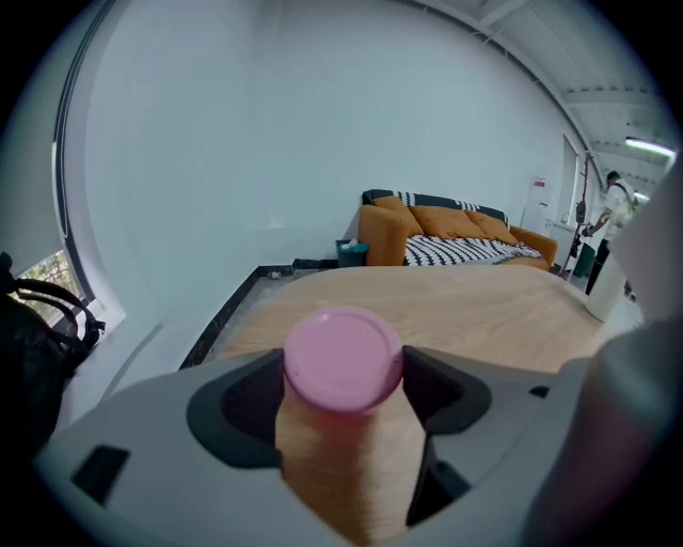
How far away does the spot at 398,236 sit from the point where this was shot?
Around 58.7 cm.
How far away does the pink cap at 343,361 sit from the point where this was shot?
Around 8.9 cm.
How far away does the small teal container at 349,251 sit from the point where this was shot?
Around 90.1 cm.
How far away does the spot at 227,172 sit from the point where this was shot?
Around 69.1 cm.
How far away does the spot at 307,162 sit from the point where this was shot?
Around 94.3 cm.
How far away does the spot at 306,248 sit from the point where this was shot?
Around 121.6 cm.
